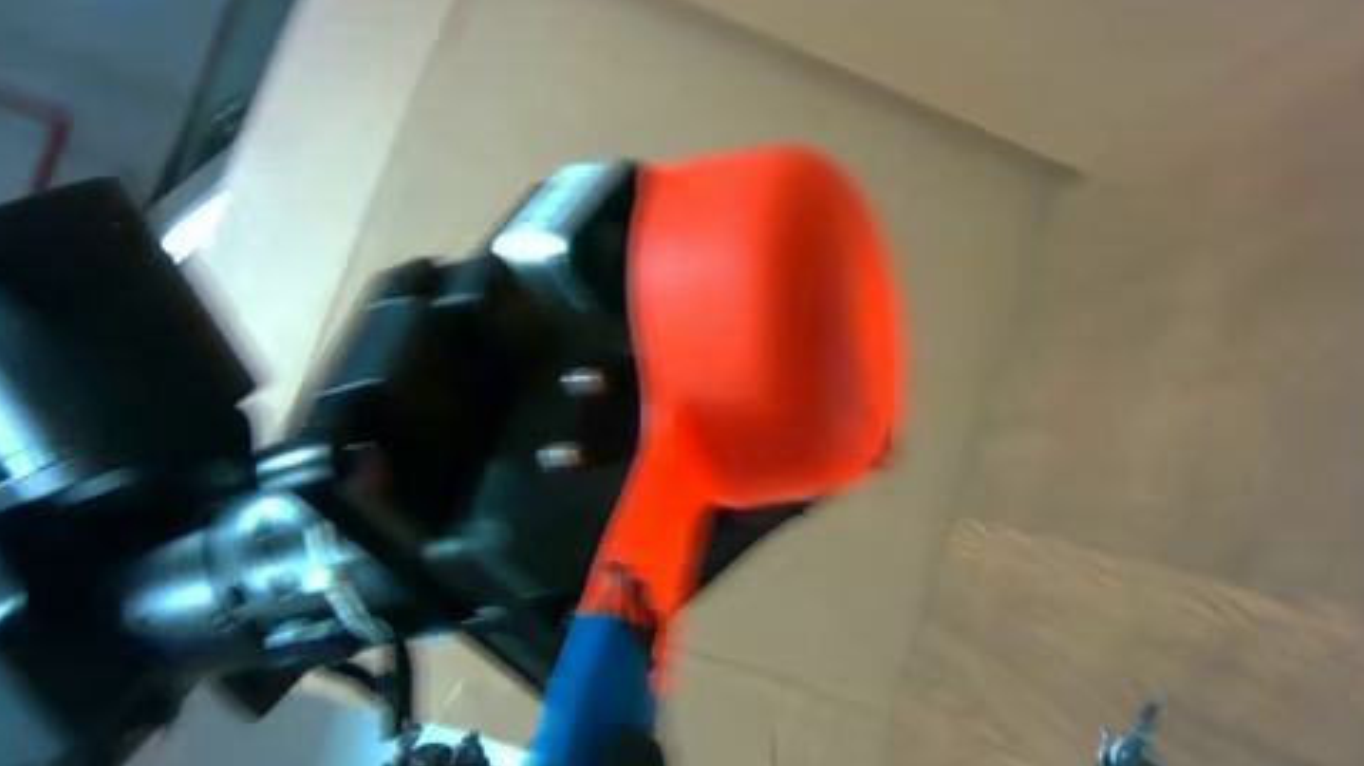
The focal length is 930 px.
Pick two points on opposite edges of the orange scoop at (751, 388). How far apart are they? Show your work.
Physical span ≈ 4.5 cm
Edges: (641, 377), (899, 404)
Apparent span = sqrt((899 - 641)^2 + (404 - 377)^2) = 259 px
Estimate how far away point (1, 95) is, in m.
3.00
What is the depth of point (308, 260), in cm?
87.2
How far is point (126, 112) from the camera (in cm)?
306.5
